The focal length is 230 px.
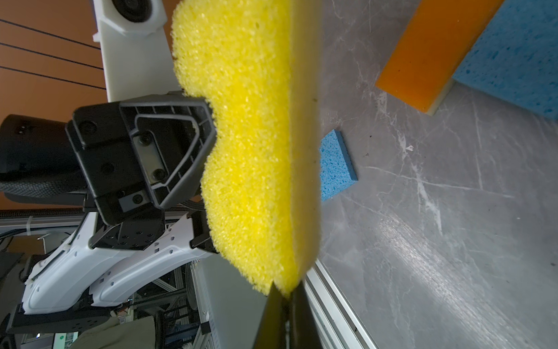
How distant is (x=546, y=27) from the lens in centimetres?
15.2

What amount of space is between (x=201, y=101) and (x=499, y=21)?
0.802 feet

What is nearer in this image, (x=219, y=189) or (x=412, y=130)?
(x=219, y=189)

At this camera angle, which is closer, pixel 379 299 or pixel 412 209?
pixel 412 209

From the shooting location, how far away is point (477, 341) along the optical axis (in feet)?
0.64

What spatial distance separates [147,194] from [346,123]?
0.26 metres

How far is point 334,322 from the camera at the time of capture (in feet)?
1.06

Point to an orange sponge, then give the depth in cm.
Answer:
[437, 34], 20.5 cm

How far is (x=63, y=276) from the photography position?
28.8 cm

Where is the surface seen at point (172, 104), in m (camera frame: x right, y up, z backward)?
(-0.051, 0.032, -0.110)

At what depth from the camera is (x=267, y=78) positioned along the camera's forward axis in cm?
6.9

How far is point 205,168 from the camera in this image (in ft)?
0.37

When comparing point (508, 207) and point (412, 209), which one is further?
point (412, 209)

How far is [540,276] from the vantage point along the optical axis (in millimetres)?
163

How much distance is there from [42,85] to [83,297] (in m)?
0.37

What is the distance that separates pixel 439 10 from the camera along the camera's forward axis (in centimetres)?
20.5

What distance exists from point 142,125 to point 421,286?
0.28 metres

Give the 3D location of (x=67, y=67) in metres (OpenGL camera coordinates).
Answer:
(-0.401, 0.191, -0.435)
